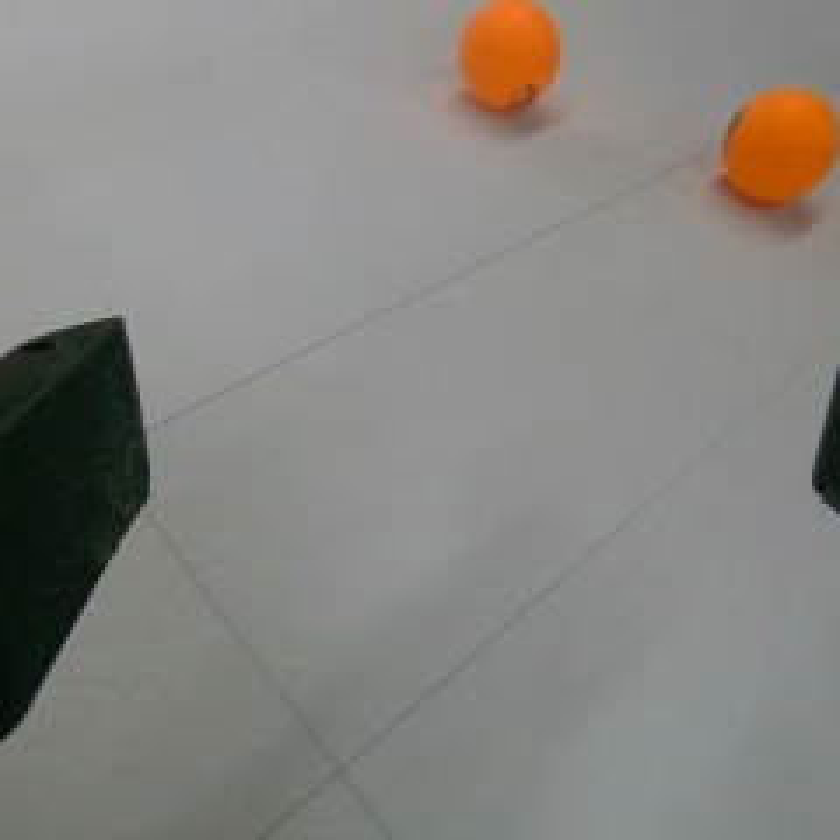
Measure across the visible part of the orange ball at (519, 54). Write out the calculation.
Physical size ≈ 3.6 cm
Endpoints: (463, 54), (558, 54)
Apparent size = 558 - 463 = 95 px
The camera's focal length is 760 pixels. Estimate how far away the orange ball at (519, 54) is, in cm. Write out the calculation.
Depth = focal length × physical size / apparent size = 760 × 3.6 / 95 = 28.8 cm
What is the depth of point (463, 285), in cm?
23.7
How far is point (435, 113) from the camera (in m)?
0.30
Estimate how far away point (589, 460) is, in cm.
20.0
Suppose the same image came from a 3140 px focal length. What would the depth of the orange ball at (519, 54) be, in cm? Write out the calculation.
Depth = focal length × physical size / apparent size = 3140 × 3.6 / 95 = 119.0 cm
